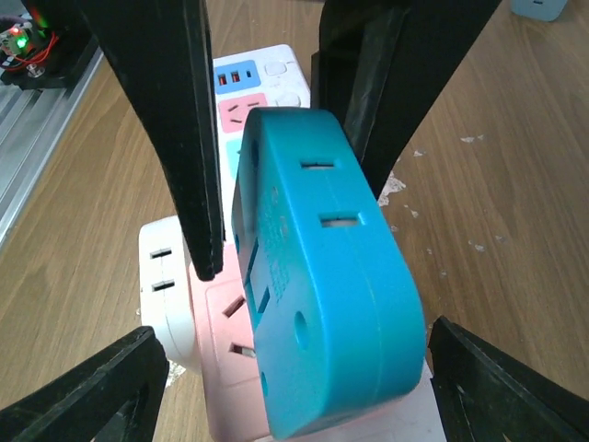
Of the spot at (543, 405) and the spot at (25, 58), the one nearer the lens is the spot at (543, 405).
The blue plug seen at (323, 276) is at a depth of 5.2 centimetres.
The range offset of the spot at (220, 23) beyond the spot at (268, 382) is 29.2 centimetres.
The depth of the spot at (87, 201) is 25.4 centimetres.
The spot at (25, 58) and the blue plug seen at (323, 276) are 42.2 centimetres apart.
Measured from the camera, the spot at (145, 145) is 28.1 centimetres away.
